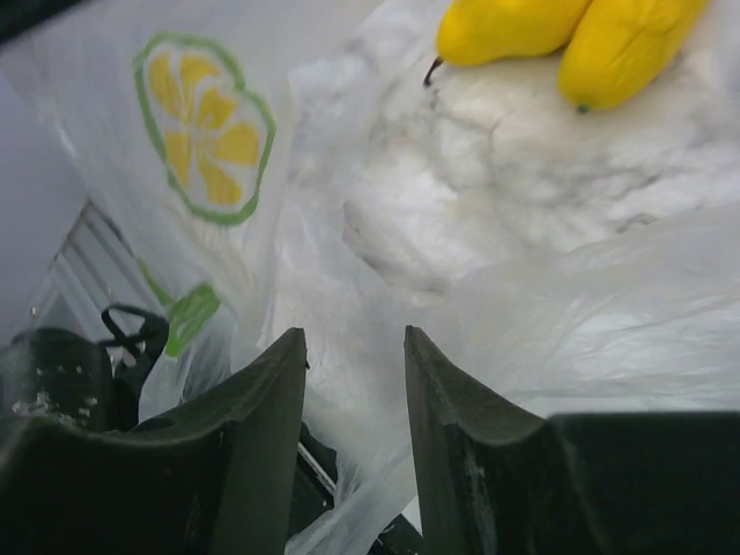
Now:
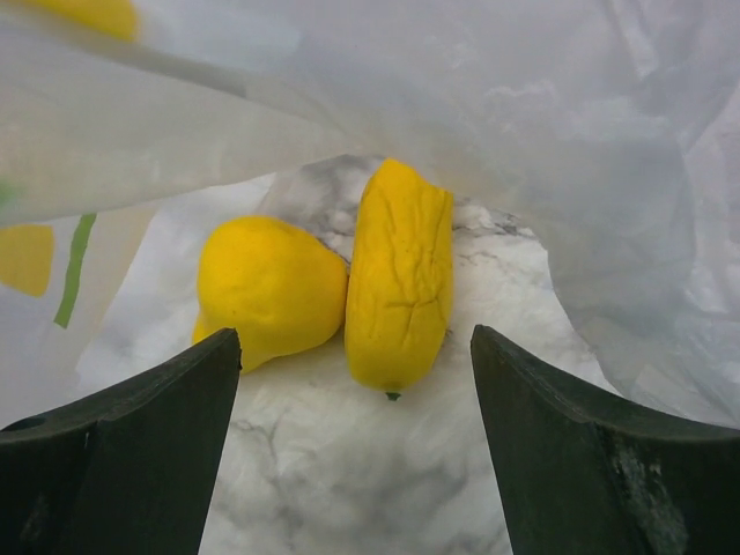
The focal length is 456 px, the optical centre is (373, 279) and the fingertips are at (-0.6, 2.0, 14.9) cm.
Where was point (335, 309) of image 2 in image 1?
[570, 20]
